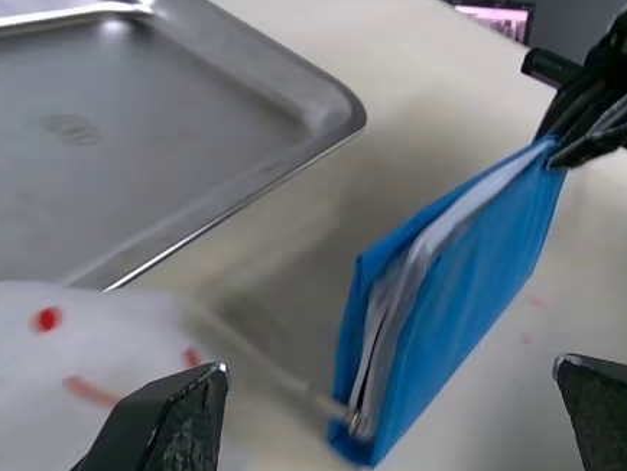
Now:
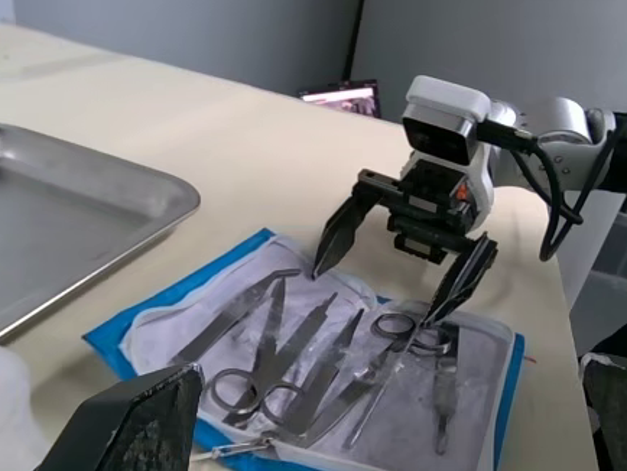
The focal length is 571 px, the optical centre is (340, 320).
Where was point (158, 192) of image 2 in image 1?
[320, 98]
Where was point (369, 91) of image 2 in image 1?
[523, 16]
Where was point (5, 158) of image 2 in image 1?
[158, 16]
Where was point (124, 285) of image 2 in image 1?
[279, 204]
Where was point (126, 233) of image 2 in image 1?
[283, 142]
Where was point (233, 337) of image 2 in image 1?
hidden
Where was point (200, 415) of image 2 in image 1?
hidden
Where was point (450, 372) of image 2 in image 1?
hidden
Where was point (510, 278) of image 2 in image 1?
out of view
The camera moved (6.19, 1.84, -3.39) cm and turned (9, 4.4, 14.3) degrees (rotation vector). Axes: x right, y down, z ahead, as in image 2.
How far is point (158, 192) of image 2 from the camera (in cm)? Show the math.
Match in image 1: (320, 98)
Lens distortion: small
Corrected for the turn = (320, 98) rotated by (-9, -4.4, -14.3) degrees = (237, 210)
Shift in x = 237 - 158 = 79 px
Pixels from centre = 237 - 340 = -103 px
Depth = (focal length * move right - pixels from centre * move ahead) / shift = (571 * 6.19 - (-103) * (-3.39)) / 79 = (3534.49 - 349.17) / 79 = 3185.32 / 79 = 40.3 cm
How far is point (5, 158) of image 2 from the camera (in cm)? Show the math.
Match in image 1: (158, 16)
Lens distortion: small
Corrected for the turn = (158, 16) rotated by (-9, -4.4, -14.3) degrees = (64, 171)
Shift in x = 64 - 5 = 59 px
Pixels from centre = 64 - 340 = -276 px
Depth = (focal length * move right - pixels from centre * move ahead) / shift = (571 * 6.19 - (-276) * (-3.39)) / 59 = (3534.49 - 935.64) / 59 = 2598.85 / 59 = 44.0 cm
